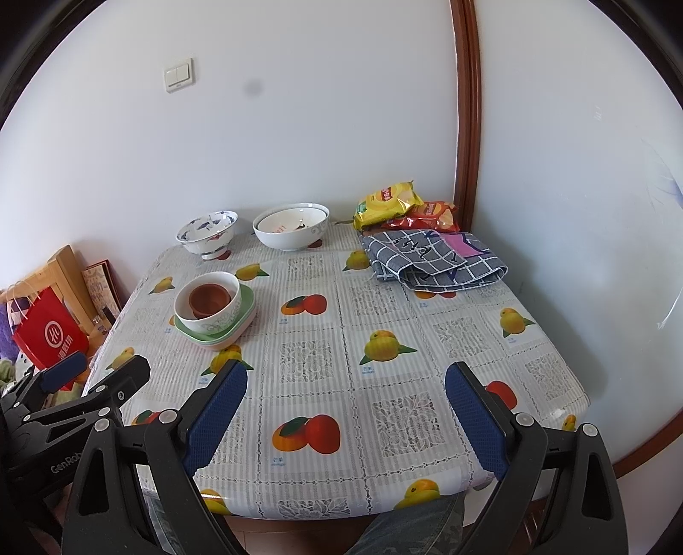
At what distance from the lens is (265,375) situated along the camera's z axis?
0.36m

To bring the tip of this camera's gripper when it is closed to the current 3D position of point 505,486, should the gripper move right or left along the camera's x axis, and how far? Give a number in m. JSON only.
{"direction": "right", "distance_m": 0.040}

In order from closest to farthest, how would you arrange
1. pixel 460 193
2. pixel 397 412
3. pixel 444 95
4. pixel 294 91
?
pixel 397 412 < pixel 294 91 < pixel 444 95 < pixel 460 193

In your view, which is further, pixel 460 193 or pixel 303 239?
pixel 460 193

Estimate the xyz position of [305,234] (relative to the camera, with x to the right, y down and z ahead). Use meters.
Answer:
(-0.094, -0.128, 0.582)

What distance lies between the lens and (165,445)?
0.183ft

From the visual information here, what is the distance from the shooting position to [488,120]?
550 mm

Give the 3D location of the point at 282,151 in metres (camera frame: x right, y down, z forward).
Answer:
(-0.178, -0.385, 0.636)

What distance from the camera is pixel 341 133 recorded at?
0.63 meters

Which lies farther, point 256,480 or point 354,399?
point 354,399

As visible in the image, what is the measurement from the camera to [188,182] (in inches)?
24.73

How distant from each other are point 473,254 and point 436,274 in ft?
0.37

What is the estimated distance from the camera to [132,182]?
57.2 centimetres

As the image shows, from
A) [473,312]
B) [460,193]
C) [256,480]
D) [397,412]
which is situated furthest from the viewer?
[460,193]

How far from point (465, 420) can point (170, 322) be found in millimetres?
543

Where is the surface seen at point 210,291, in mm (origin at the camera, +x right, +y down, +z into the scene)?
(-234, 0, 409)

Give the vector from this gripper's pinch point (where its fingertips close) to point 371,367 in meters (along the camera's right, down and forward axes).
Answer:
(0.034, 0.071, 0.233)

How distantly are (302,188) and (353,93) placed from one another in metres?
0.32

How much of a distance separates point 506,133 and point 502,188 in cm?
15.7

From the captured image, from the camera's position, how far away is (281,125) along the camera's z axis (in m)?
0.59

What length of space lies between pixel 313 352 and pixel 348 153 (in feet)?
1.83

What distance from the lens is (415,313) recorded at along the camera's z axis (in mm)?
447

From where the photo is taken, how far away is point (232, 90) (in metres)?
0.50

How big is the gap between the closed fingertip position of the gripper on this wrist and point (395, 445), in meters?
0.21

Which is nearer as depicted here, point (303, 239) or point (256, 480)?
point (256, 480)

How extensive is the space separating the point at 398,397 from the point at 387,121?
68.8 cm

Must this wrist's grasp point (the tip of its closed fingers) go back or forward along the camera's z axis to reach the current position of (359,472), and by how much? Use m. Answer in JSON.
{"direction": "forward", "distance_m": 0.116}
